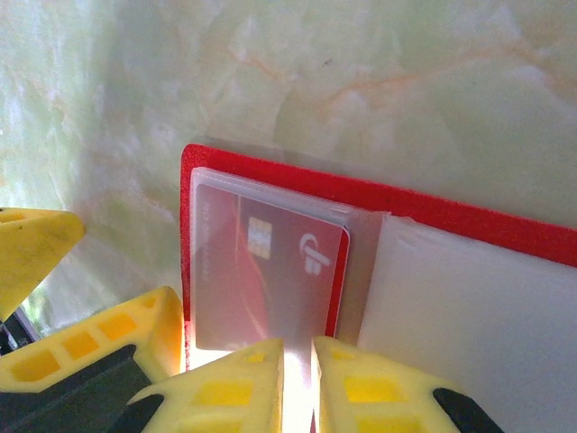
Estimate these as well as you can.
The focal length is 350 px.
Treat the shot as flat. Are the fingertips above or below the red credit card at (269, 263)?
below
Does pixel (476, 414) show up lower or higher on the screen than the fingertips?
lower
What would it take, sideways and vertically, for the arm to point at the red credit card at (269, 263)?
left 1 centimetre; up 2 centimetres
